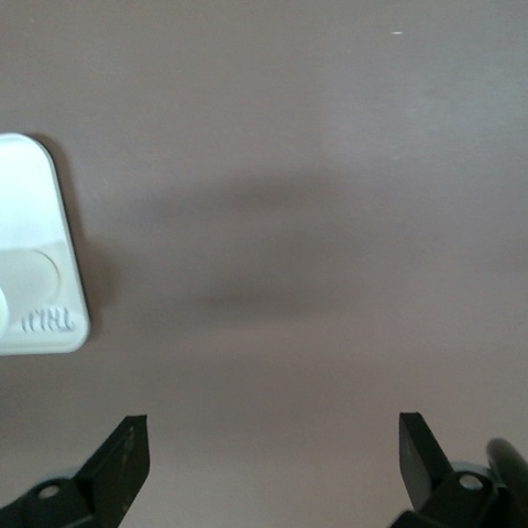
In the eye-in-hand camera, the up/down gap between the gripper's aim and the tray at (14, 198) is 9.6cm up.
The forward offset of the tray at (14, 198) from the gripper's fingertips along the gripper's axis is 26.6cm.
